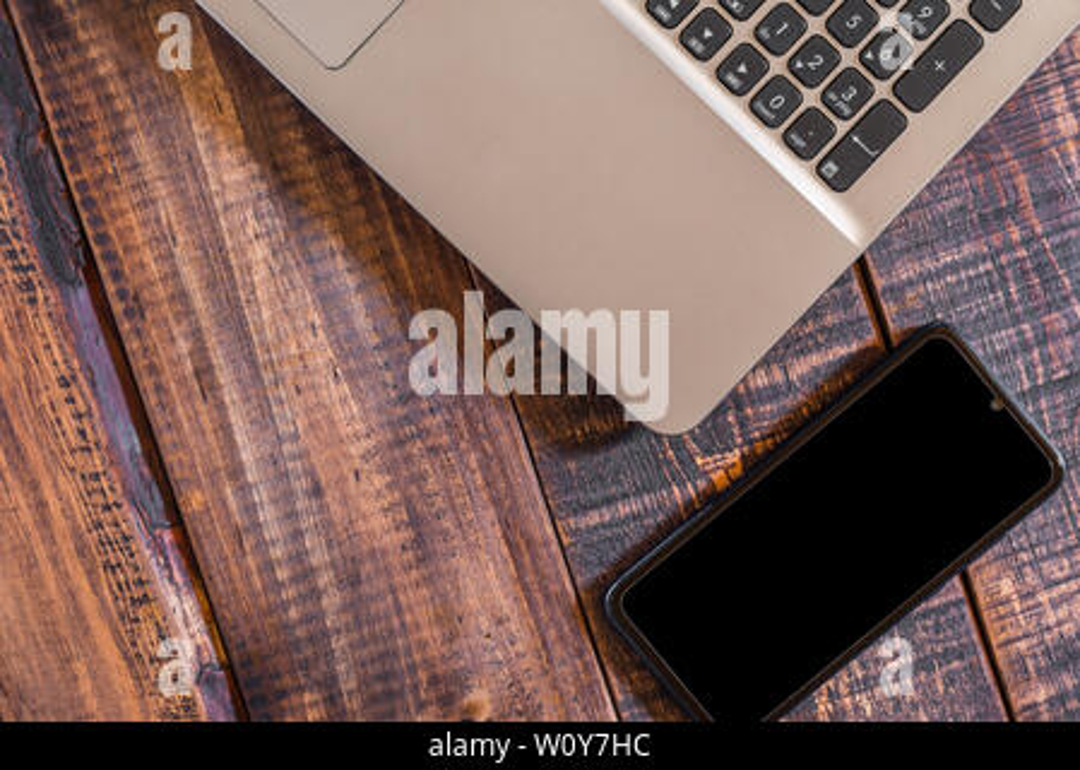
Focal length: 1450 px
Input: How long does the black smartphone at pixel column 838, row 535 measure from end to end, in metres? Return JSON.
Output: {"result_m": 0.164}
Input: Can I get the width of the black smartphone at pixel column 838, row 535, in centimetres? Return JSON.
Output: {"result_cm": 7.4}
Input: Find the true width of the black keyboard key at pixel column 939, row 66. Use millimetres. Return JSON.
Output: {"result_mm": 12}
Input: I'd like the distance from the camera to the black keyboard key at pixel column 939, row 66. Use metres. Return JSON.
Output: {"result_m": 0.468}
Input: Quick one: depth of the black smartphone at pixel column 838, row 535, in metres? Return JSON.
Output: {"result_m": 0.537}
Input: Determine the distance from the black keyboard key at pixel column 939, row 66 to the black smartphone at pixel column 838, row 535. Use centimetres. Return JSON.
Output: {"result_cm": 17.4}
